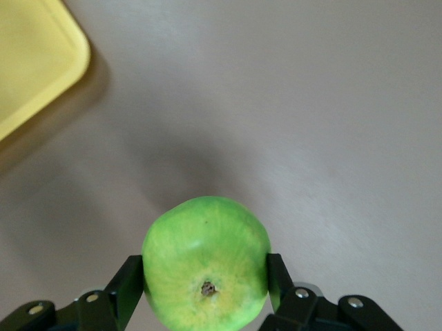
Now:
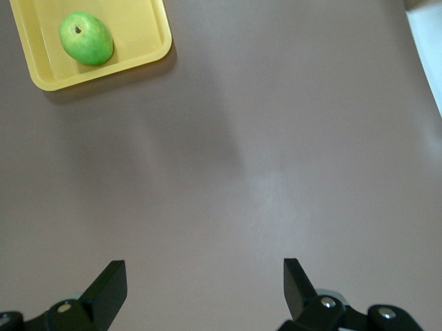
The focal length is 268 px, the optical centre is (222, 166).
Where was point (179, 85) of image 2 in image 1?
[126, 105]
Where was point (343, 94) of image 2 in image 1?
[385, 19]
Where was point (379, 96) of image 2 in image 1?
out of view
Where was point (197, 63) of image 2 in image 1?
[139, 62]
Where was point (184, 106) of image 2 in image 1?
[144, 134]
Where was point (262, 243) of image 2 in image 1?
hidden
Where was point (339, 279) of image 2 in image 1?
out of view
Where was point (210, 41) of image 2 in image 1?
[148, 22]
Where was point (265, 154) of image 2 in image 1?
[297, 162]
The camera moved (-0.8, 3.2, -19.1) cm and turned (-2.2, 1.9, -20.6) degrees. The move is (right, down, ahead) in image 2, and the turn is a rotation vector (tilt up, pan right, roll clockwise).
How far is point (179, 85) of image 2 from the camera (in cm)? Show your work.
In image 1: (126, 105)
Lens distortion: small
With the camera's turn undone = (126, 105) rotated by (2.2, -1.9, 20.6) degrees = (145, 61)
Parallax in x = 145 - 179 = -34 px
Pixels from centre = 145 - 222 = -77 px
Depth = (focal length * move right - pixels from centre * move ahead) / parallax = (268 * (-0.8) - (-77) * (-19.1)) / (-34) = (-214.4 - 1470.7) / (-34) = -1685.1 / (-34) = 49.6 cm
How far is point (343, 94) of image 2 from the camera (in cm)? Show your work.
In image 1: (385, 19)
Lens distortion: small
With the camera's turn undone = (385, 19) rotated by (2.2, -1.9, 20.6) degrees = (418, 75)
Parallax in x = 418 - 343 = 75 px
Pixels from centre = 418 - 222 = 196 px
Depth = (focal length * move right - pixels from centre * move ahead) / parallax = (268 * (-0.8) - 196 * (-19.1)) / 75 = (-214.4 - (-3743.6)) / 75 = 3529.2 / 75 = 47.1 cm
